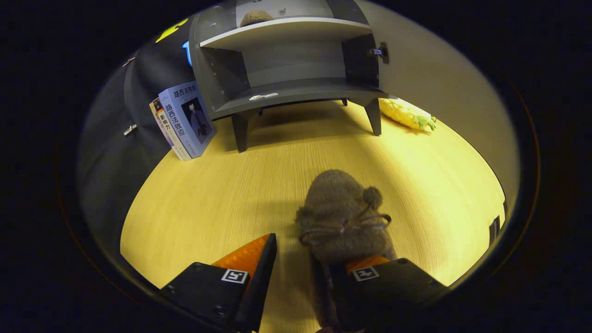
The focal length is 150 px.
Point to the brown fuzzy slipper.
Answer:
[344,218]

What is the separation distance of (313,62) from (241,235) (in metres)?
0.600

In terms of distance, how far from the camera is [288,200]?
0.224 metres

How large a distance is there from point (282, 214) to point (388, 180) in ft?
0.583

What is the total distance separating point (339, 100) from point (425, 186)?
51.0cm

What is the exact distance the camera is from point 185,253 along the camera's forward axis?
0.530 ft

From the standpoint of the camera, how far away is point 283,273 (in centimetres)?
14.0

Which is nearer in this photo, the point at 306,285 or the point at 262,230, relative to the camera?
the point at 306,285

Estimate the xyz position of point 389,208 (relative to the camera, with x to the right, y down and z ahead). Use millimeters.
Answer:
(127, 58, 181)

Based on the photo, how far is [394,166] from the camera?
0.778 feet

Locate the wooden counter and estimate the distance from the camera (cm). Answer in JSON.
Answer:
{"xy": [208, 198], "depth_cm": 25.0}

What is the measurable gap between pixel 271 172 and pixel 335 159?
0.394 ft

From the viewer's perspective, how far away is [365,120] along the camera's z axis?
0.383m

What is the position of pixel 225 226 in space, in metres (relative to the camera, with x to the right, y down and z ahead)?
(-0.114, 0.095, 0.201)

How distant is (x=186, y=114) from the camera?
0.309 m

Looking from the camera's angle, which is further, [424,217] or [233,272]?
[424,217]

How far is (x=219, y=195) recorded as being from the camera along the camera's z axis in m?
0.251

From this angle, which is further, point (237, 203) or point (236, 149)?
point (236, 149)

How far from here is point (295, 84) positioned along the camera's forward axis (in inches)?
13.03
